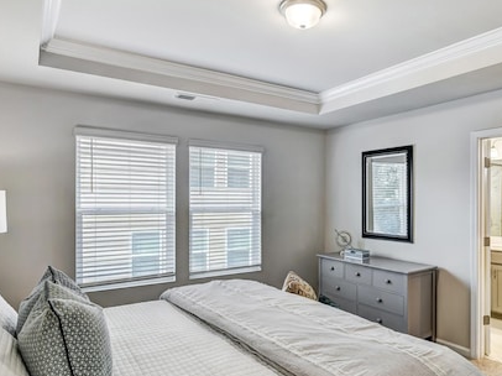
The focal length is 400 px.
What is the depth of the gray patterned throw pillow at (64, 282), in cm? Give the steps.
Endpoints: (15, 331), (88, 296)
Actual span ≈ 35.3 cm
Apparent span = √((88 − 15)² + (331 − 296)²) = 81 px
Depth = focal length × actual span / apparent span = 400 × 35.3 / 81 = 174.3 cm
